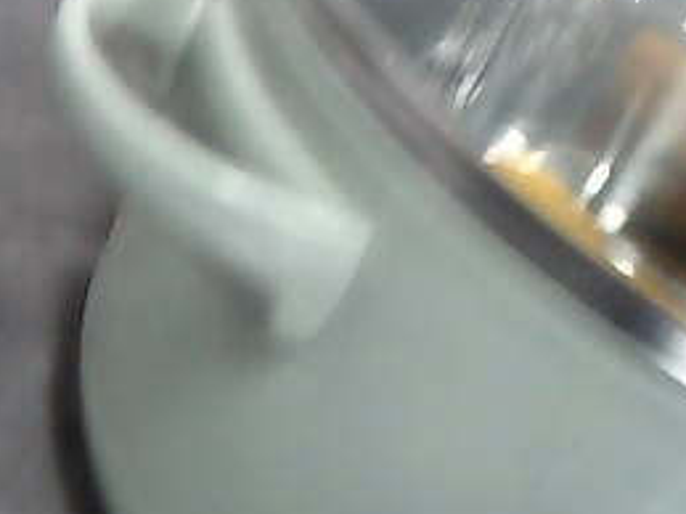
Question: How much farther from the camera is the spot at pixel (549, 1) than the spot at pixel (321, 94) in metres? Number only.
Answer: 0.141

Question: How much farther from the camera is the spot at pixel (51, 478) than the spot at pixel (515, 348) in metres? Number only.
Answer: 0.108

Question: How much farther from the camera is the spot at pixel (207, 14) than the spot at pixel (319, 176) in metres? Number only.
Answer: 0.033

